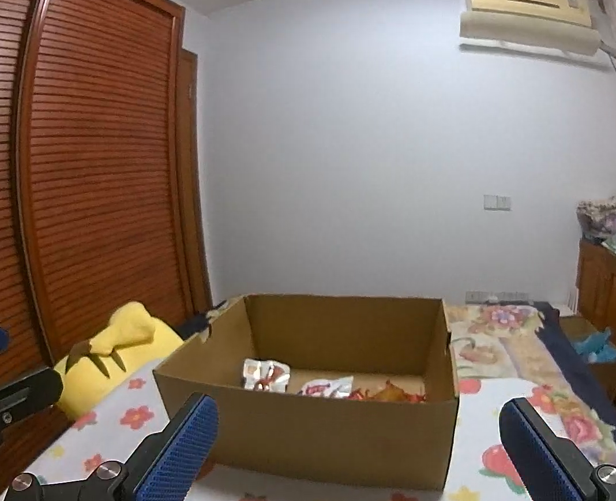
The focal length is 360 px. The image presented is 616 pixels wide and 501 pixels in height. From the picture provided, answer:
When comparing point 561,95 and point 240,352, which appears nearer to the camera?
point 240,352

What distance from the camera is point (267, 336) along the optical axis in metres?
0.551

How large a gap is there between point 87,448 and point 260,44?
2.432 metres

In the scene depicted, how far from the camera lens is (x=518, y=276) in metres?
1.951

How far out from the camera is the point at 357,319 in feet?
1.649

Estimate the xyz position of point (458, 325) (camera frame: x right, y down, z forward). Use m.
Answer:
(0.583, 0.284, 1.266)

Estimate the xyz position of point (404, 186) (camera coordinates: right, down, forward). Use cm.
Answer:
(56.8, -39.3, 206.8)

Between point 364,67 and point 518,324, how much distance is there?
66.88 inches

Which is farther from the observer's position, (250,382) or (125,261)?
(125,261)

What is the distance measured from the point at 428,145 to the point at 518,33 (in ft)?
3.035

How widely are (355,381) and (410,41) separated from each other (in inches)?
82.45

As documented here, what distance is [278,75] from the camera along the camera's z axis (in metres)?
2.146

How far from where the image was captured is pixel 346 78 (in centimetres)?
202.4

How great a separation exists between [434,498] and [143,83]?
4.743ft

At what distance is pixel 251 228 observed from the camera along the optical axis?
7.934ft

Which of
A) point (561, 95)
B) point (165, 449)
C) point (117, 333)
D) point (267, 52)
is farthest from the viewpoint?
point (267, 52)

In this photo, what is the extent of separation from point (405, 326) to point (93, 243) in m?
0.963

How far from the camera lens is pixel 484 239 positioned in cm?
197.9

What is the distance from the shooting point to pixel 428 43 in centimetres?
182.8

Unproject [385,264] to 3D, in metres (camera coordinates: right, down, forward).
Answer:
(0.486, 0.082, 2.197)

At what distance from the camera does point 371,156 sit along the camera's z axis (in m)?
2.086

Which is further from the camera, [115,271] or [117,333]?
[115,271]

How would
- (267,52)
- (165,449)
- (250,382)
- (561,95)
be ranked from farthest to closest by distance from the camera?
(267,52) > (561,95) > (250,382) > (165,449)
